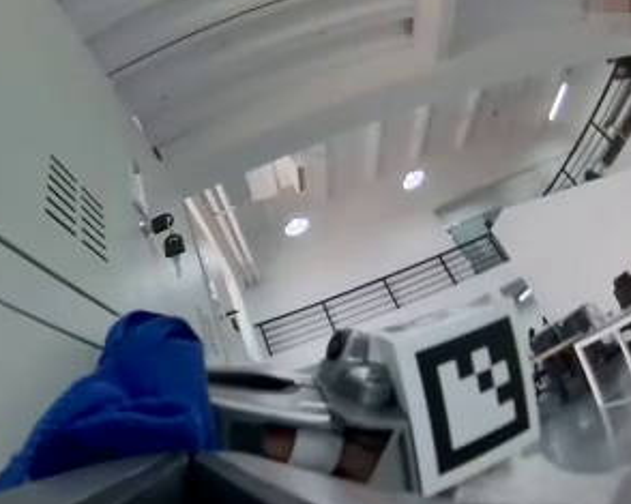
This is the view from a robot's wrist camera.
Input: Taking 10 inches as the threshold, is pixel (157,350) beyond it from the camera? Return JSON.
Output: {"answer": false}
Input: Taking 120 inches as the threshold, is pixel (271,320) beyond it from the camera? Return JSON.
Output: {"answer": true}
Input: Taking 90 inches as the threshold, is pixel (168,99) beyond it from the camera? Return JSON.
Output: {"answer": false}
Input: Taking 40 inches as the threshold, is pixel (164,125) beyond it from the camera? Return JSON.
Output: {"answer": true}
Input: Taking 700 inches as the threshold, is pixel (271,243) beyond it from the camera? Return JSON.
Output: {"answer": false}
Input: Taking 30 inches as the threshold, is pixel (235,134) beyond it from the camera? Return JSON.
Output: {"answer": true}
